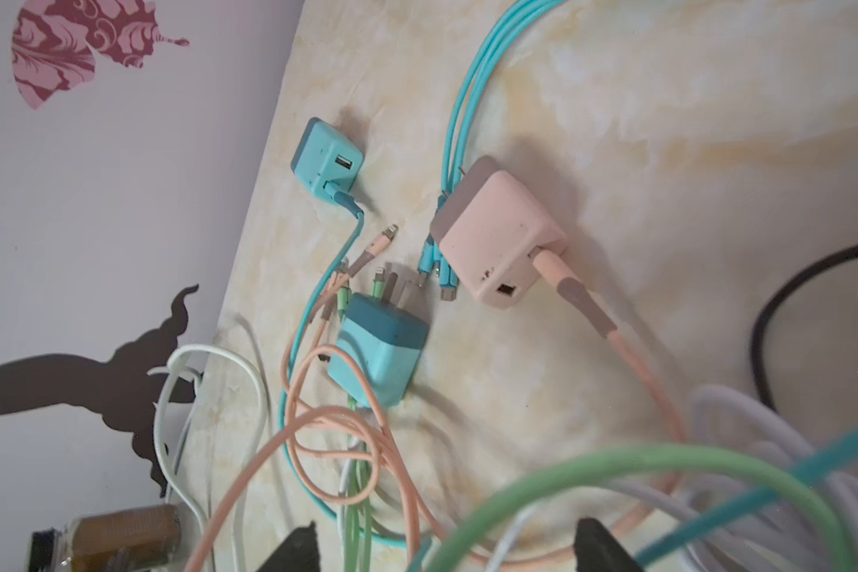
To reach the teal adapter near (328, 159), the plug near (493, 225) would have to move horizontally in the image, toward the left.
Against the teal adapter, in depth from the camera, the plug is closer.
